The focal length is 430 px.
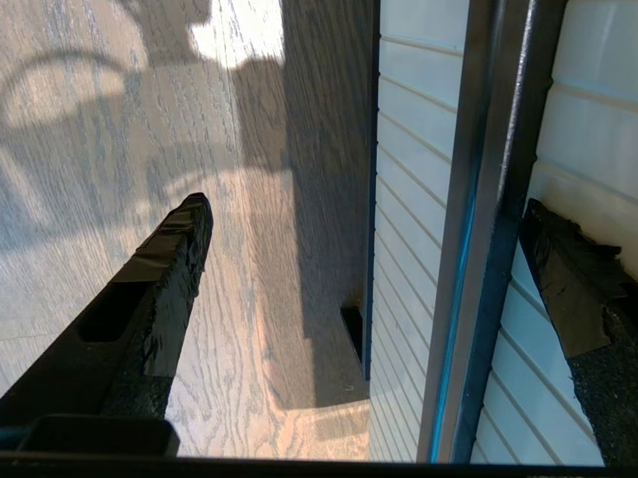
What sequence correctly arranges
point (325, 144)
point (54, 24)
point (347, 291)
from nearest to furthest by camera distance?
1. point (54, 24)
2. point (325, 144)
3. point (347, 291)

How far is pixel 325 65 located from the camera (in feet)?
1.188

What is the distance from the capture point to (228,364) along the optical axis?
48.7 centimetres

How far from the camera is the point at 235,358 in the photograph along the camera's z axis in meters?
0.485

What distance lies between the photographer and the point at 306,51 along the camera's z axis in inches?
13.93

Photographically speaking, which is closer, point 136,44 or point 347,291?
point 136,44

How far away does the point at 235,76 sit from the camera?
35.1cm

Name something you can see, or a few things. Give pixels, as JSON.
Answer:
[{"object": "handle", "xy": [487, 166]}]

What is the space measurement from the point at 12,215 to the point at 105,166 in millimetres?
88

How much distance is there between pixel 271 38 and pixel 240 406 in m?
0.410

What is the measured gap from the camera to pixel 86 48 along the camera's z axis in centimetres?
32.0

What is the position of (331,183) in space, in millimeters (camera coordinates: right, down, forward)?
(12, -54, 413)

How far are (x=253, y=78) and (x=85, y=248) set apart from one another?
214mm

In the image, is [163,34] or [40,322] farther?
[40,322]

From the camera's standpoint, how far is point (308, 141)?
39.0 cm

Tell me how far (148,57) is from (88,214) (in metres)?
0.145

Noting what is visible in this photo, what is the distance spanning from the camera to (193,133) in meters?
0.364

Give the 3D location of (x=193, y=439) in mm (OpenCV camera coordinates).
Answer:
(-155, 249, 529)
